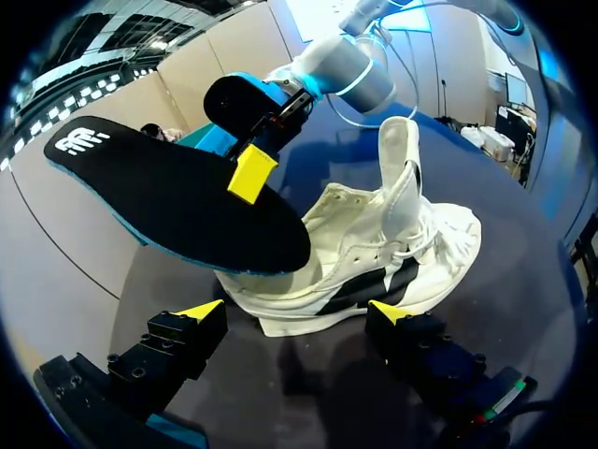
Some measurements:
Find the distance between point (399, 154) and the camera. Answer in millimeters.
Looks like 115 millimeters.

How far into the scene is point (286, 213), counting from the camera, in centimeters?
Point (286, 213) sits about 16.0 centimeters away.

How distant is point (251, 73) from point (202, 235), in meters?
The distance is about 2.317 meters.

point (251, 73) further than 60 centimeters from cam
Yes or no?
Yes

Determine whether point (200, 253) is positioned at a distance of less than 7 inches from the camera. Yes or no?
Yes

